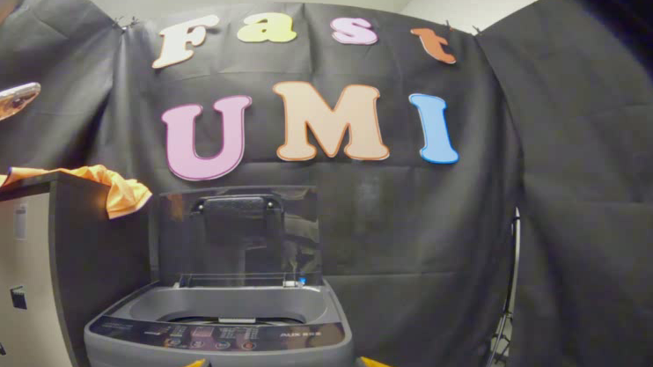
Of the two, the washing machine lid at (238, 234) and the orange garment at (115, 186), the farther is the washing machine lid.
The distance between the camera and point (436, 239) comes out to 33.1 in.
The distance between the camera and point (450, 275) comes out to 32.6 in.
Of point (112, 246) and point (417, 132), the one with the larger depth is point (417, 132).
The scene depth at point (433, 338) is 30.9 in.
Point (144, 260) appears at a camera distance of 20.5 in.
The actual distance between the orange garment at (115, 186) and the washing machine lid at (238, 234) is close to 11.2 in.
